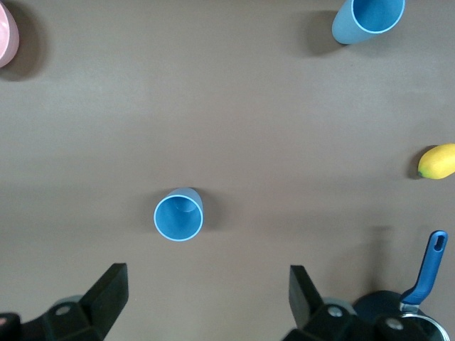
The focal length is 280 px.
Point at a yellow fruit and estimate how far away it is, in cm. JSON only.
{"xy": [436, 163], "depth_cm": 50.0}
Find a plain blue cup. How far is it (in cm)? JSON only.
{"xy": [179, 213], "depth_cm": 52.9}
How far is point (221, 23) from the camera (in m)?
0.489
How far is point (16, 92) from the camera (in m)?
0.501
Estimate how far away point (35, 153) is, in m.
0.523
